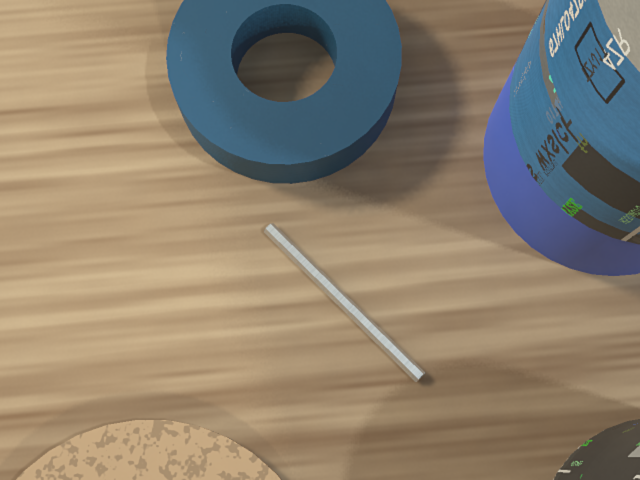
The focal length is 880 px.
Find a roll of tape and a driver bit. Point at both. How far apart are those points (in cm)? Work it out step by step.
Roll of tape: pixel (292, 127), depth ≈ 25.9 cm
Driver bit: pixel (344, 302), depth ≈ 26.2 cm
Difference in the image plane ≈ 5.4 cm
Depth difference = 26.2 − 25.9 = 0.3 cm
Straight-line distance = √(difference in the image plane² + depth difference²) = √(5.4² + 0.3²) = 5.4 cm
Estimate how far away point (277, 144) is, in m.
0.258
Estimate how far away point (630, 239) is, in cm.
22.6
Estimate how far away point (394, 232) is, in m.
0.271
